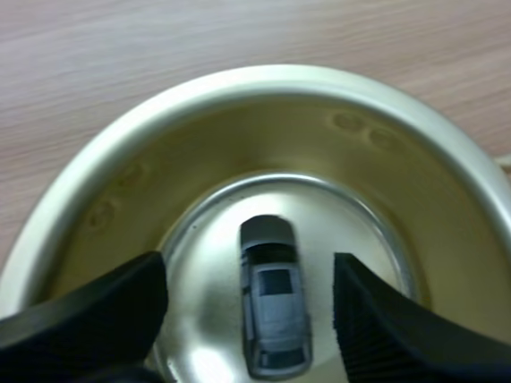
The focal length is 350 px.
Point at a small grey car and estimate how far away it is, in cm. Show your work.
Pixel: (277, 338)
Opposite edges: (242, 298), (303, 295)
Size in the image = sqrt((303 - 242)**2 + (298 - 295)**2) = 61 px
Physical size ~ 2.3 cm
Distance = focal length * physical size / size in the image = 350 * 2.3 / 61 = 13.2 cm
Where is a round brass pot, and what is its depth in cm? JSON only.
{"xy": [382, 182], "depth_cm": 15.3}
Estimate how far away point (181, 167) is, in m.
0.14
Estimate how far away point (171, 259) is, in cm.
16.3
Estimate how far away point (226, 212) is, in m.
0.17
